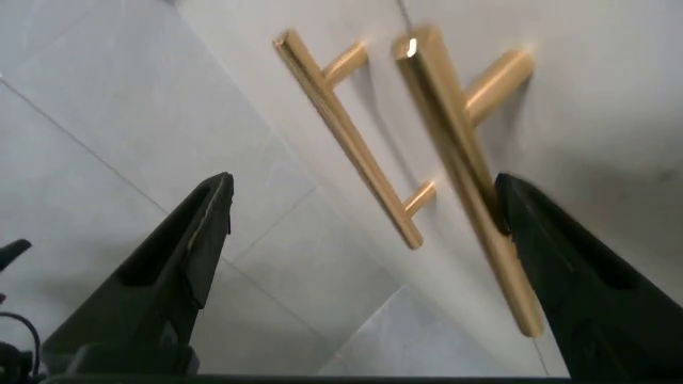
### Given 0.3m, is pixel (495,93) nearer the camera than that? Reply YES or NO.
YES.

### How far is pixel (404,163) from where the picture was taken, in metres? Roughly is fine.
0.23m.

### Which one is deeper in the image, pixel (68,94) or pixel (668,226)?
Pixel (68,94).

### Can you tell me which is farther away, pixel (205,330) or pixel (612,125)?
Pixel (205,330).

### Estimate the real-world distance between pixel (205,330) and pixel (404,163). [metres] Roughly is fine.
0.57m.

### how far is pixel (361,164) from pixel (612,125) in real life
[metres] Roughly is fine.
0.11m.

### How far off is pixel (361,164) from whoever took this picture, in metres? Roughly is fine.
0.19m.

